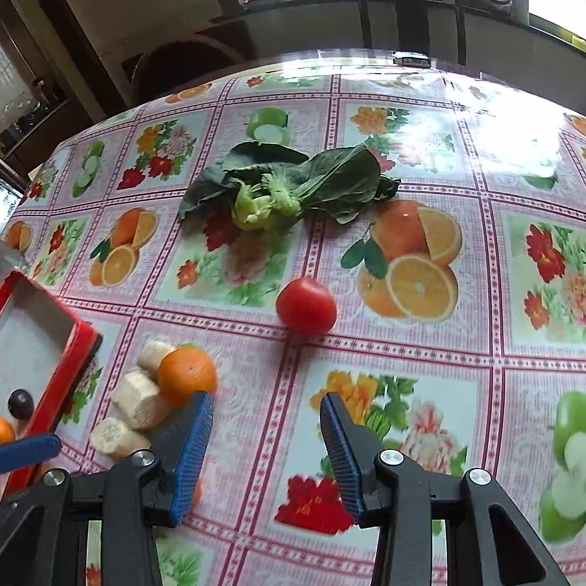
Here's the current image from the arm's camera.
**As a diptych made by cutting this image in two, which panel omits the dark purple round fruit at (x=22, y=405), right or left?**
Right.

**With a dark bar growing down from the image's top, would the dark purple round fruit at (x=22, y=405) stay uncovered longer than the red tomato at (x=305, y=303)?**
Yes.

**After mirroring the image top-to-bottom, which would appear higher, the red tomato at (x=305, y=303) or the dark purple round fruit at (x=22, y=405)?**
The dark purple round fruit.

**If this image were shown on a transparent display and viewed from its back, is the orange at (x=187, y=371) to the left or right of the red tomato at (x=305, y=303)?**
Right.

**If the orange at (x=187, y=371) started tipping sideways toward the red tomato at (x=305, y=303), which side of the orange at (x=187, y=371), left or right as the camera sees it, would need a brace?**
Right.

